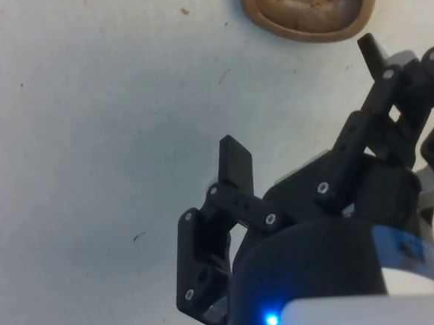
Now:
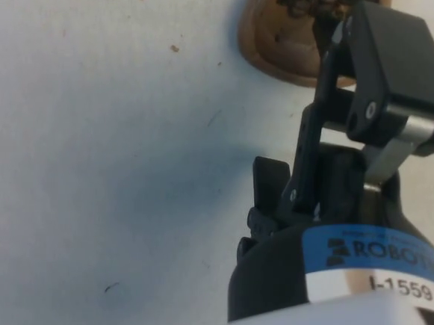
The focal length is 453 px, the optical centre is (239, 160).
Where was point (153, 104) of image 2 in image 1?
[167, 64]
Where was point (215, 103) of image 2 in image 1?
[224, 61]
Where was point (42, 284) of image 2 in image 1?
[77, 234]
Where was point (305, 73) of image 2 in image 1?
[306, 29]
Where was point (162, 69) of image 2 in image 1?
[174, 31]
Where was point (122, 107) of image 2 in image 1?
[140, 68]
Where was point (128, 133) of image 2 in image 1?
[147, 92]
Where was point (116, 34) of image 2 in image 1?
[132, 0]
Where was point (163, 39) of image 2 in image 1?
[174, 2]
